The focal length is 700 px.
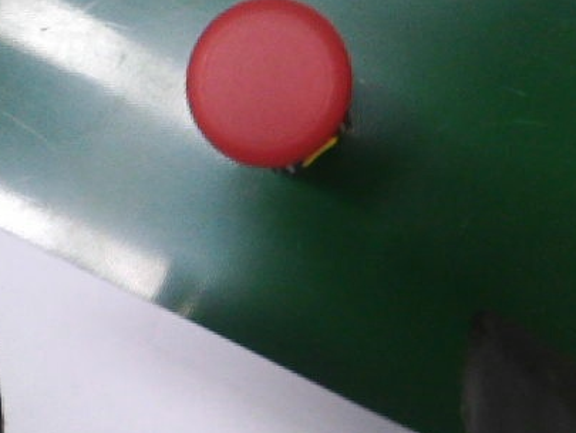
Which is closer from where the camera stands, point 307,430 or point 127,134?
point 127,134

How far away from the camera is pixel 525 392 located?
0.323ft

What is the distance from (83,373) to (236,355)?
0.230 ft

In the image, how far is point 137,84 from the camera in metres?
0.231

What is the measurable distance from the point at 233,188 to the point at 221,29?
0.374 ft

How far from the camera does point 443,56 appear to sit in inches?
9.00

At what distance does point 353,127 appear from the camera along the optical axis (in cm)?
23.1

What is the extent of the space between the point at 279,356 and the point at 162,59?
0.352 ft

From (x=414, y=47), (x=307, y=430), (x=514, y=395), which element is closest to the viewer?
(x=514, y=395)

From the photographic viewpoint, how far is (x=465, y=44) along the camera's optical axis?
22.8cm

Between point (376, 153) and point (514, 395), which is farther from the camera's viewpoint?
point (376, 153)

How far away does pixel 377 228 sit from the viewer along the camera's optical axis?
23.4cm

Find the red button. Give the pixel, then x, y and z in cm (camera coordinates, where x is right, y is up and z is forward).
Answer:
(270, 83), at (-0.3, 2.3, 12.3)

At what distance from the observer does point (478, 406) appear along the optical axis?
11.5 cm

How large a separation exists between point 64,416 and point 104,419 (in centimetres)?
1.8

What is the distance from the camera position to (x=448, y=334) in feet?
0.776

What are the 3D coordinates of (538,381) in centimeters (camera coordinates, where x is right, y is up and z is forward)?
(3.2, -2.1, 9.5)

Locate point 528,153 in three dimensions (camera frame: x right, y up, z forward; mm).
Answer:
(76, 20, 231)
